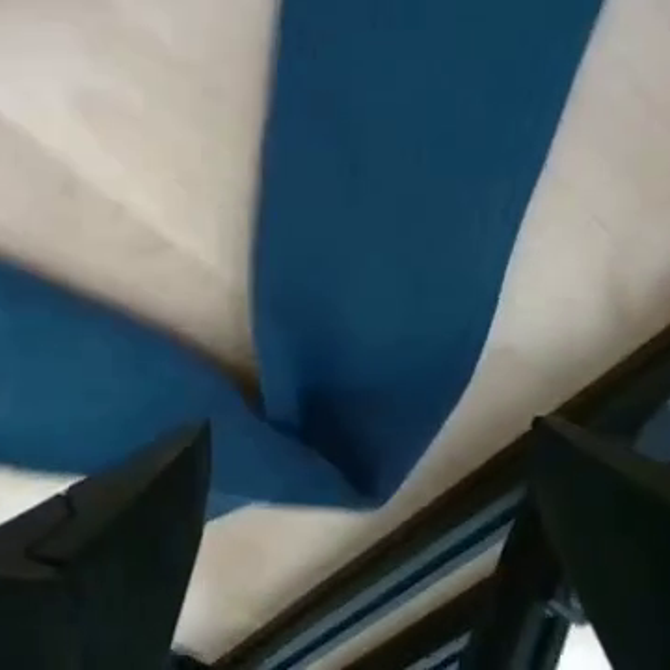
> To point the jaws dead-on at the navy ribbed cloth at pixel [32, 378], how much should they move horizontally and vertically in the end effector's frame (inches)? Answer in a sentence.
To line the gripper up with the navy ribbed cloth at pixel [32, 378] in its own frame, it should move 4.2 in left and 1.2 in down.
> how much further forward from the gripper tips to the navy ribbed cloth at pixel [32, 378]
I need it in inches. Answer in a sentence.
Projected onto the approach axis, the distance from the fingertips to the navy ribbed cloth at pixel [32, 378] comes to 3.6 in.
